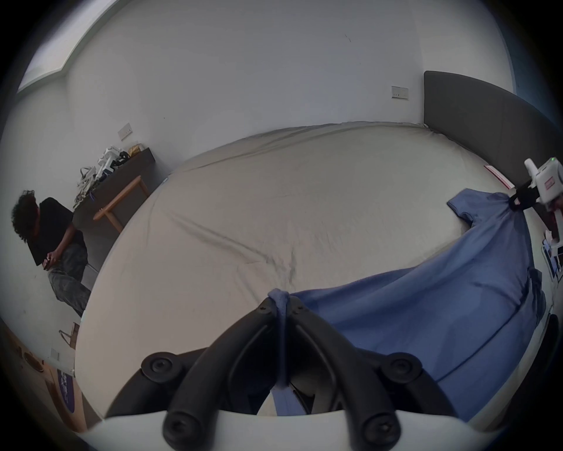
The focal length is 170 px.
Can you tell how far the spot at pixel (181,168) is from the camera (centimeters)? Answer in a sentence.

The camera sees the spot at pixel (181,168) at a depth of 94.2 centimeters.

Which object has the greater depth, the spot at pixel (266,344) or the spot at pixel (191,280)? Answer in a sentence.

Of the two, the spot at pixel (266,344) and the spot at pixel (191,280), the farther is the spot at pixel (191,280).

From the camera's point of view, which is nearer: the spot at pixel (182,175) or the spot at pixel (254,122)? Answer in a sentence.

Between the spot at pixel (182,175) and the spot at pixel (254,122), the one more in the foreground is the spot at pixel (182,175).

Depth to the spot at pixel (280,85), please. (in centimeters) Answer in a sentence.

Relative to the camera, the spot at pixel (280,85) sits at a depth of 81.0 centimeters.

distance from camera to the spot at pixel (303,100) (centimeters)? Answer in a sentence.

In camera coordinates, the spot at pixel (303,100) has a depth of 88.4 centimeters.

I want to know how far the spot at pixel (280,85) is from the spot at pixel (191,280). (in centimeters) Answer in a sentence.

The actual distance between the spot at pixel (280,85) and the spot at pixel (191,280) is close to 114.1 centimeters.

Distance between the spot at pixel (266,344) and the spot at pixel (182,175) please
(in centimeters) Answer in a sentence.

The direct distance between the spot at pixel (266,344) and the spot at pixel (182,175) works out to 99.3 centimeters.

